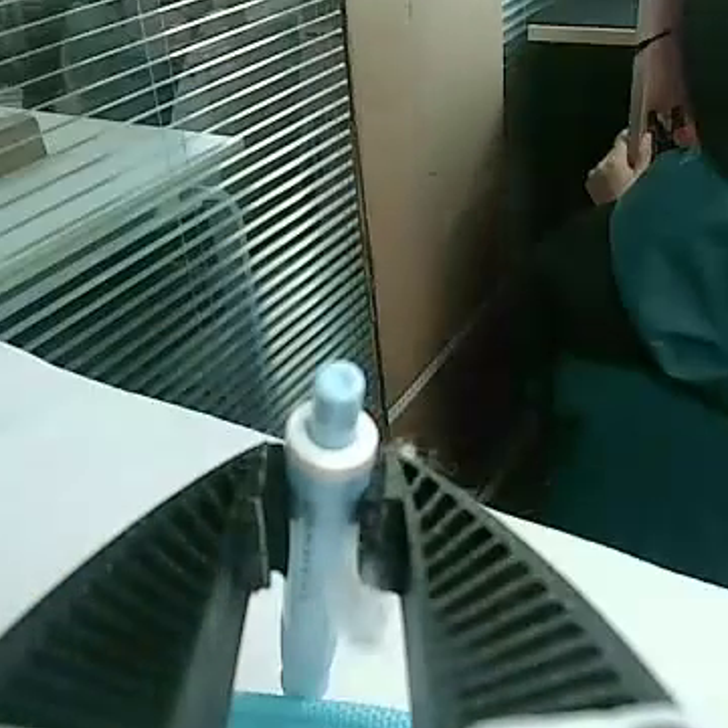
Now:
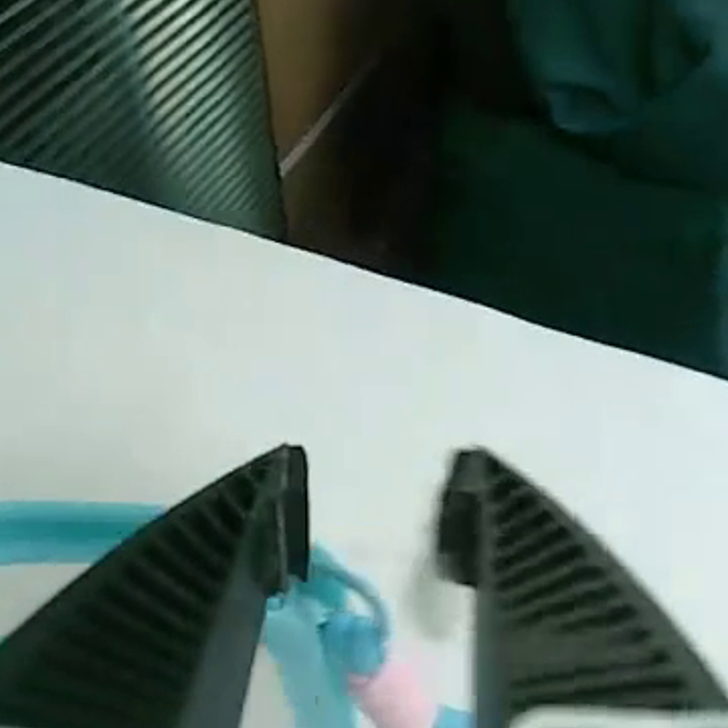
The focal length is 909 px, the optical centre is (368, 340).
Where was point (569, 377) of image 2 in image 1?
[697, 623]
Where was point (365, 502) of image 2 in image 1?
out of view
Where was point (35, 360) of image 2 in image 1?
hidden
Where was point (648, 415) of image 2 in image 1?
out of view
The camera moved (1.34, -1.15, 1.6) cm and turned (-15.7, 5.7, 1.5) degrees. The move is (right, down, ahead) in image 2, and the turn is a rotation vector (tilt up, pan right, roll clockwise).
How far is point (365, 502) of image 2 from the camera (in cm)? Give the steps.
Same point in image 1: out of view, so can't triangulate
Depth ≈ 41.4 cm
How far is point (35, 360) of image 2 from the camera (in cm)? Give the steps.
Same point in image 1: hidden, so can't triangulate
Depth ≈ 47.4 cm
